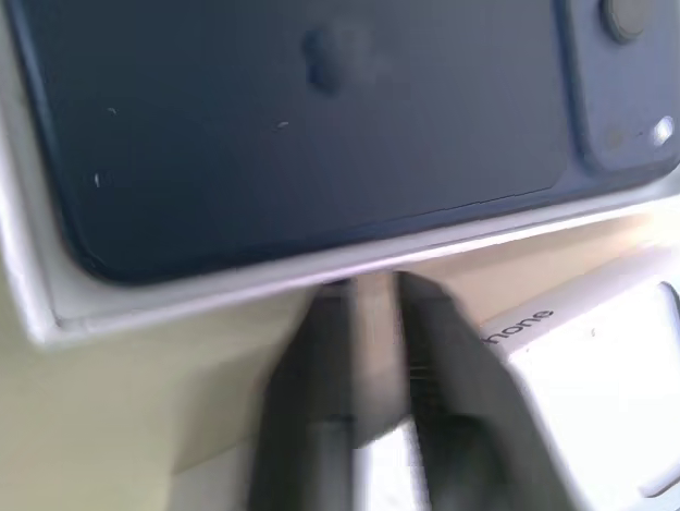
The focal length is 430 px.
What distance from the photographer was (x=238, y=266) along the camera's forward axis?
82 millimetres

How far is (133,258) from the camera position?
75mm

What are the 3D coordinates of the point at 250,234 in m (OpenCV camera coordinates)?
(-0.017, -0.004, 0.081)

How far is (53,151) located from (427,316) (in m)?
0.070

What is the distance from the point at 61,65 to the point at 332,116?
0.155ft

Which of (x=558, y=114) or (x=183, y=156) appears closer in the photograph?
(x=183, y=156)

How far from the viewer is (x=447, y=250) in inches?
4.08

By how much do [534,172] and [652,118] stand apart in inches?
2.05

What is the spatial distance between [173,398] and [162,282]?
0.037 metres

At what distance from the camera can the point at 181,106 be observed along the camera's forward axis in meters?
0.076

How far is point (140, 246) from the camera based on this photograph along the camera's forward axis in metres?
0.075

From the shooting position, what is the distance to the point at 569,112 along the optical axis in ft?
0.345

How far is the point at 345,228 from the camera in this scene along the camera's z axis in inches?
3.43

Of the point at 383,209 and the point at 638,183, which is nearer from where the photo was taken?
the point at 383,209

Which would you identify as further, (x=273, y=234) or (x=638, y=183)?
(x=638, y=183)

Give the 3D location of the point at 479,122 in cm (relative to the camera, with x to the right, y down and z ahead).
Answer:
(3.1, -3.0, 9.7)

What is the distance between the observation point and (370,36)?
91 mm

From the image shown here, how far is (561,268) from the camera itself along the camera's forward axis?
13.7 centimetres

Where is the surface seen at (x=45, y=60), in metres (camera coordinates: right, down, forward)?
(-0.049, -0.032, 0.070)

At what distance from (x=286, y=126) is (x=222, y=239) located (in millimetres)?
25

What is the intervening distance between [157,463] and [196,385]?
2.6 cm
